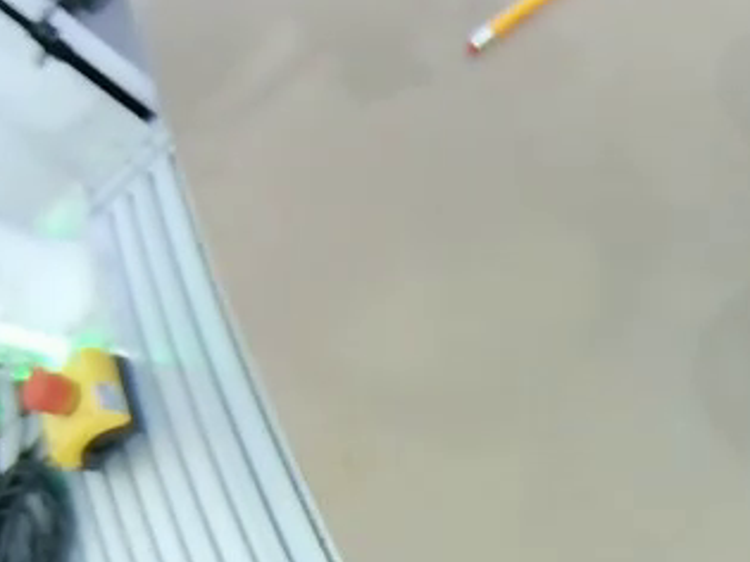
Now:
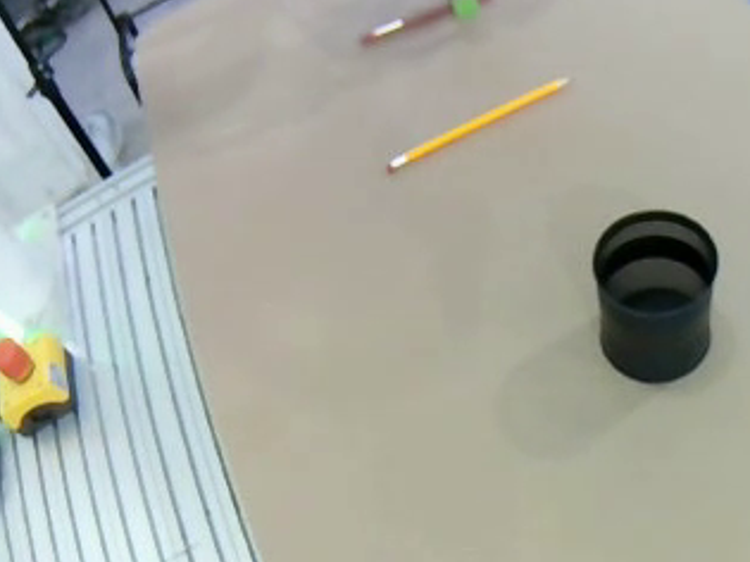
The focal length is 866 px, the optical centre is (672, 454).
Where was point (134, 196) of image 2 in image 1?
[171, 150]
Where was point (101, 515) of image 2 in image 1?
[194, 556]
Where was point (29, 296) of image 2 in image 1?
[66, 301]
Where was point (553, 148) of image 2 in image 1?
out of view
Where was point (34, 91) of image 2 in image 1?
[45, 58]
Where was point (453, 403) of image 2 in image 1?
[624, 385]
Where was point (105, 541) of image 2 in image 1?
out of view
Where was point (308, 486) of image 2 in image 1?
[432, 536]
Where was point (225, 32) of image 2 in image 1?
out of view
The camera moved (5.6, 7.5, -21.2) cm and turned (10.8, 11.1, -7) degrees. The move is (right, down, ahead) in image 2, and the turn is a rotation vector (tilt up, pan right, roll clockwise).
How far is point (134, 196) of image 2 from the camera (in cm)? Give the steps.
Match in image 1: (171, 150)
Lens distortion: too large to triangulate
Depth by eye: about 86.6 cm
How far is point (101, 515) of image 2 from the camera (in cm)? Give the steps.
Match in image 1: (194, 556)
Lens distortion: too large to triangulate
Depth by eye: about 72.5 cm
